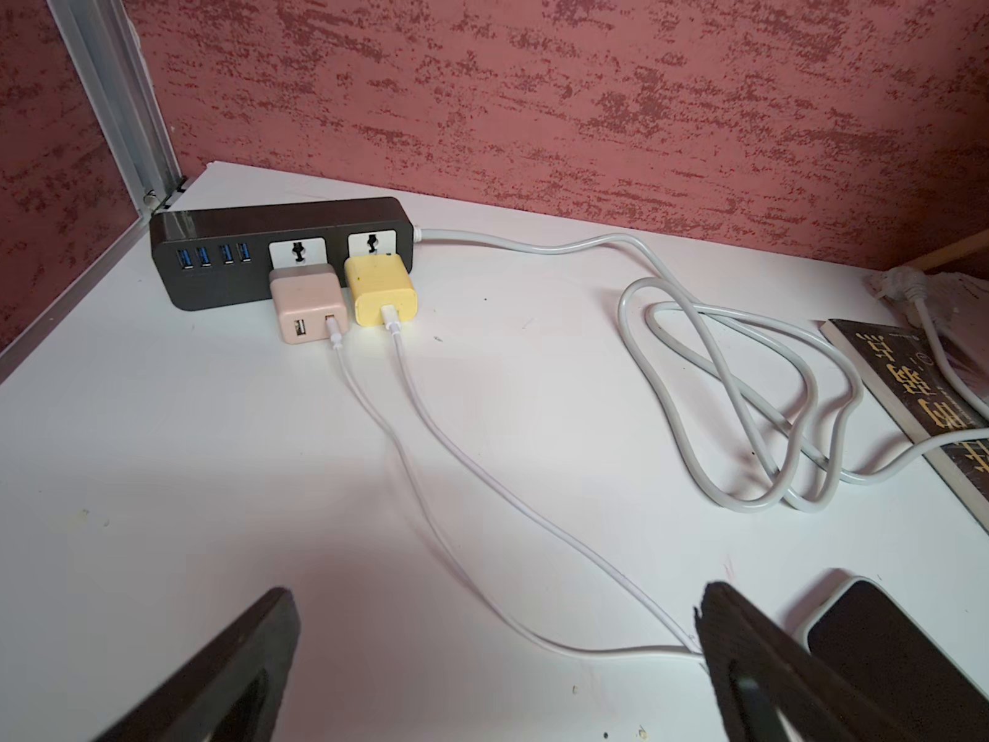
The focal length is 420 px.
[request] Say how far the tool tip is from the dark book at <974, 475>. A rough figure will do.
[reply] roughly 15 inches
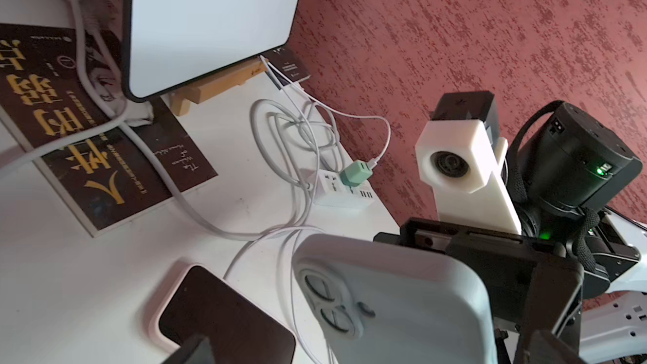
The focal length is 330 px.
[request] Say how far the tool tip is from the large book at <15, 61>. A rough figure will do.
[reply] roughly 16 inches
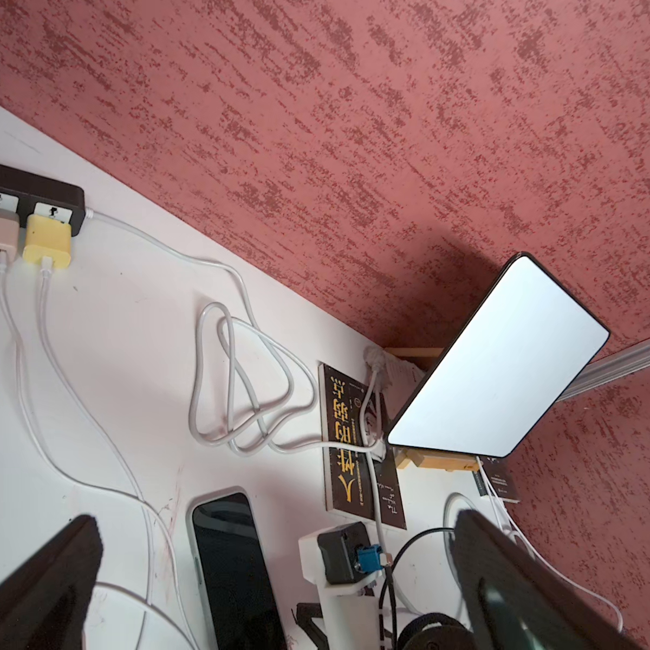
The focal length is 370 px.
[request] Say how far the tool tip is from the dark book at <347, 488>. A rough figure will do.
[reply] roughly 17 inches
